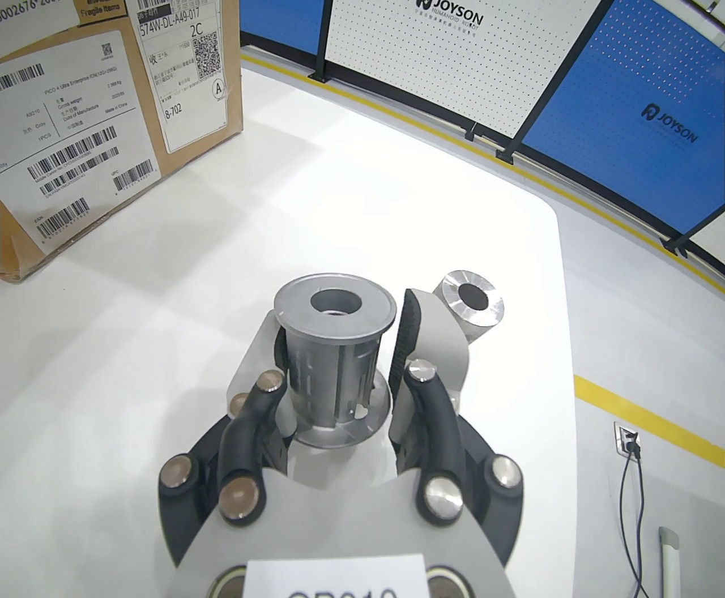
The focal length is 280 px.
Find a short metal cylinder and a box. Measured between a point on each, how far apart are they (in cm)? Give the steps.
Short metal cylinder: at (473, 303), depth ≈ 15.3 cm
Box: at (114, 113), depth ≈ 15.6 cm
Difference in the image plane ≈ 24.4 cm
Depth difference = 15.6 − 15.3 = 0.3 cm
Straight-line distance = √(difference in the image plane² + depth difference²) = √(24.4² + 0.3²) = 24.4 cm
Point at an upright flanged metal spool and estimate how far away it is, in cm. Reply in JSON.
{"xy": [334, 351], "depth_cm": 9.1}
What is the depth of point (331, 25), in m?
1.86
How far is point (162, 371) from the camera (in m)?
0.15
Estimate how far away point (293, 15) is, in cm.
187.2
